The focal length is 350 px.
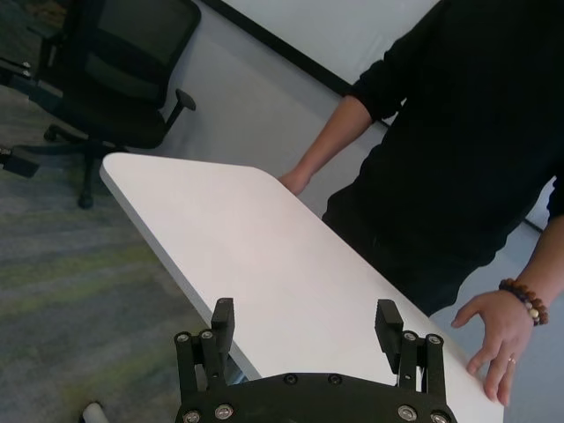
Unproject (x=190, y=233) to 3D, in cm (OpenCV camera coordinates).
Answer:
(-11.3, 2.5, 43.2)

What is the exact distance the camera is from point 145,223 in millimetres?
401

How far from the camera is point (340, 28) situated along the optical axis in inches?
53.35

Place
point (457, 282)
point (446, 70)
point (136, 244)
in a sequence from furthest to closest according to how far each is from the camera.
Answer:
1. point (136, 244)
2. point (457, 282)
3. point (446, 70)

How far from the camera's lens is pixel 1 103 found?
6.203ft

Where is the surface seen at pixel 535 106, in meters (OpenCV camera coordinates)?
(0.432, -0.183, 0.587)

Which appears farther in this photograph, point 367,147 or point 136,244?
point 136,244

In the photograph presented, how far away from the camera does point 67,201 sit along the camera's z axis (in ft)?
5.086

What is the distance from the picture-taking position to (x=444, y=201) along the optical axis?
0.703 m

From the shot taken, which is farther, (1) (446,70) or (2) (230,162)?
(2) (230,162)

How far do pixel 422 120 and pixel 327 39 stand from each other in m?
0.848

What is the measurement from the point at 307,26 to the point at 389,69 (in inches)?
31.16

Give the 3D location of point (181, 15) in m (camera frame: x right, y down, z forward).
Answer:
(-0.493, -0.970, 1.686)

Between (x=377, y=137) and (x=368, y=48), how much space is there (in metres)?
0.339

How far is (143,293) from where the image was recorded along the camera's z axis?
53.34 inches

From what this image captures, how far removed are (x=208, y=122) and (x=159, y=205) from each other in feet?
4.749

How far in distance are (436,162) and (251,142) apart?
108.8 cm

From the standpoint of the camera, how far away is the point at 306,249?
1.876 feet

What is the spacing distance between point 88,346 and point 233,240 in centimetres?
88.3

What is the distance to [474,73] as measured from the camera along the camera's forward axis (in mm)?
631

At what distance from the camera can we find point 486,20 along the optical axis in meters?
0.622

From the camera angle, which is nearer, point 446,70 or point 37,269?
point 446,70

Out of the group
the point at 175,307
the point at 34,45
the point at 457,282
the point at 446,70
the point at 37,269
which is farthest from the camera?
the point at 34,45
